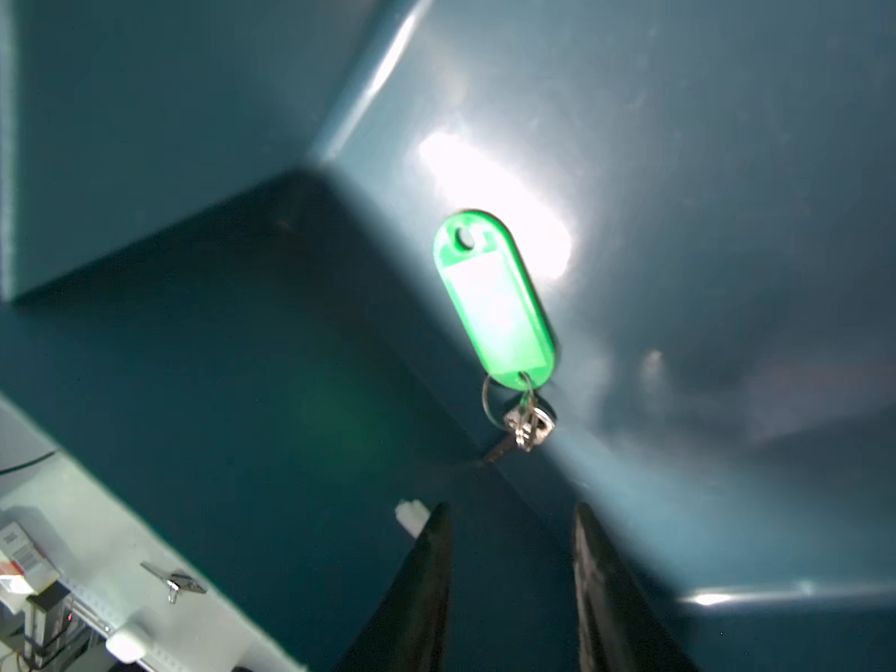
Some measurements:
How far ahead along the tool axis is the green tag seen at 497,302 from the TCP? Roughly is fine. The green tag seen at 497,302: 5cm.
Relative to the gripper's current aim, how far over and up or down is the green tag seen at 497,302? Roughly is fine. The offset is 0cm to the left and 4cm up.
